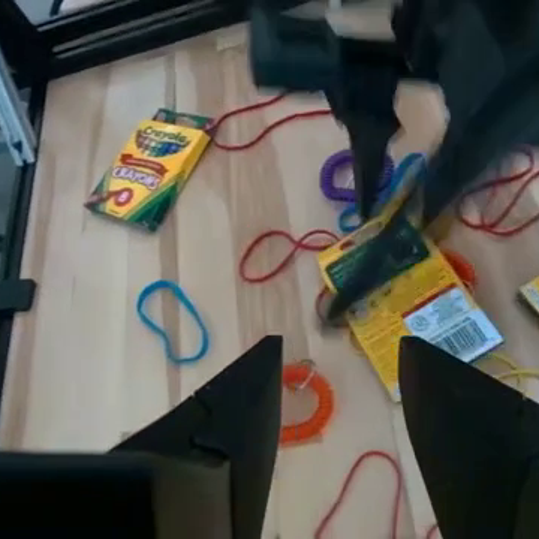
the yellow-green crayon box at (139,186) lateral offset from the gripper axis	14.0 centimeters left
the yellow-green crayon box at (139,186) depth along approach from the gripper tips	30.3 centimeters
